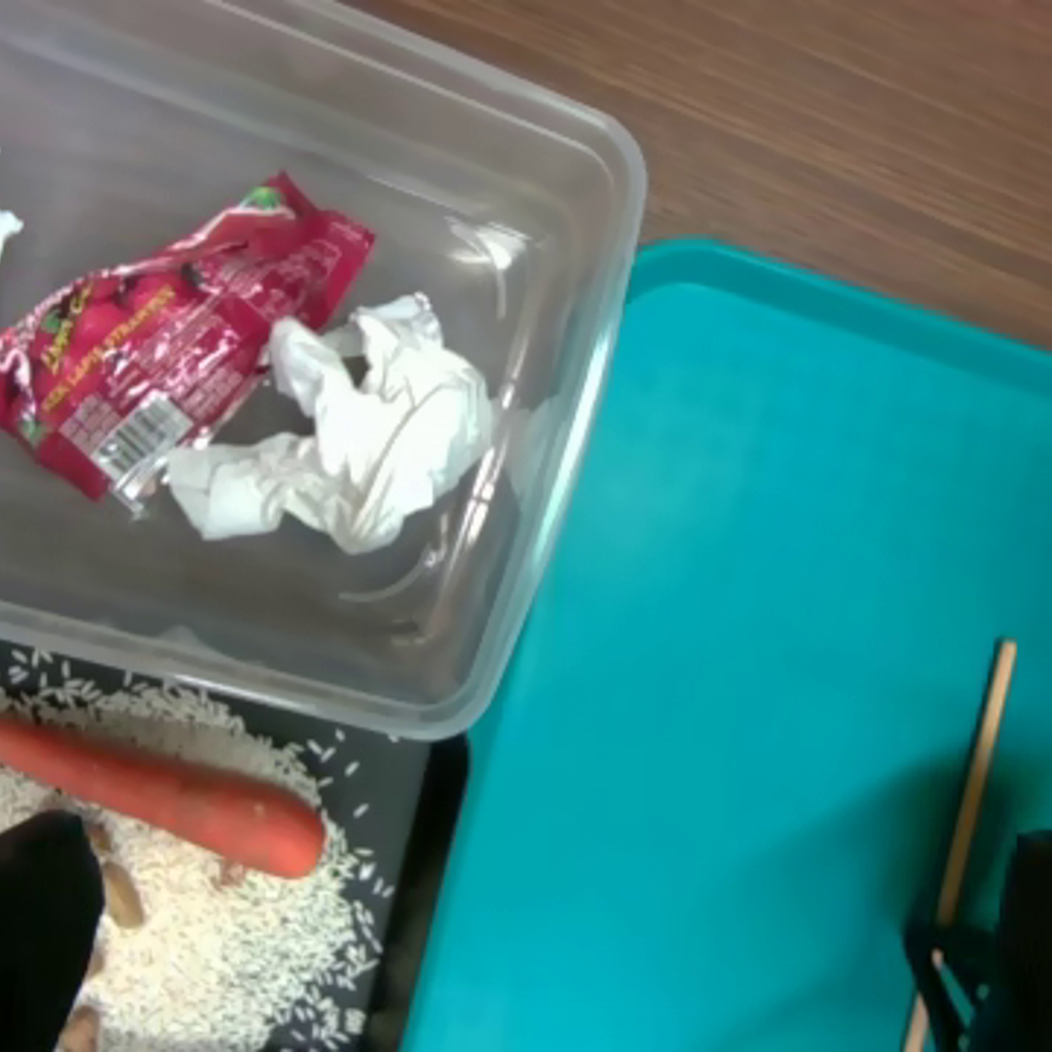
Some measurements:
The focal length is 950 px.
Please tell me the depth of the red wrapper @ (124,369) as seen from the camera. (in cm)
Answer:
About 32.3 centimetres.
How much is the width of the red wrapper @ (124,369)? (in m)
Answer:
About 0.058 metres.
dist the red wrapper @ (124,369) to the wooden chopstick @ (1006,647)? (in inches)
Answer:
About 14.6 inches.
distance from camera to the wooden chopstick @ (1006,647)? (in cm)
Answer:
About 41.1 centimetres.
